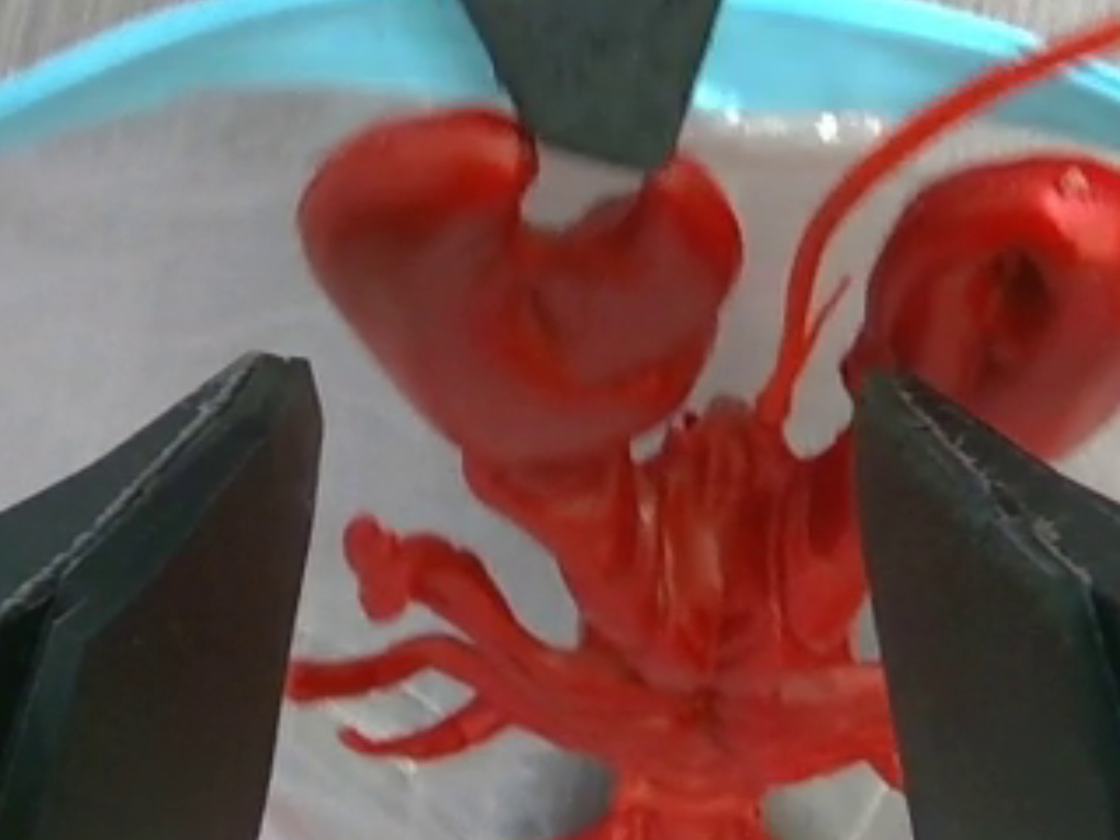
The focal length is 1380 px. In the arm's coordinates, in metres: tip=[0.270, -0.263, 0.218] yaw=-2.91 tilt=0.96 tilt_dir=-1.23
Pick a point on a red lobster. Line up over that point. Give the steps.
Red lobster: pixel (680, 502)
Where the gripper would land: (585, 395)
Gap right in the image ≈ 0.006 m
Gap up in the image ≈ -0.019 m
Image right, in the arm's axes = (cos(yaw), sin(yaw)) = (cos(-2.91), sin(-2.91)) = (-0.973, -0.230)
Image up, in the arm's axes = (-sin(yaw), cos(yaw)) = (0.230, -0.973)
Move = gap right × image right + gap up × image up = 0.006 × (-0.973, -0.230) + (-0.019) × (0.230, -0.973) = (-0.010, 0.017) m
New position = tip + move = (0.270, -0.263) + (-0.010, 0.017) = (0.260, -0.246) m
Distance to move = √((-0.010)² + 0.017²) = 0.01972 m
Already lined up (within 0.02 m)? 0.01972 < 0.02, so yes
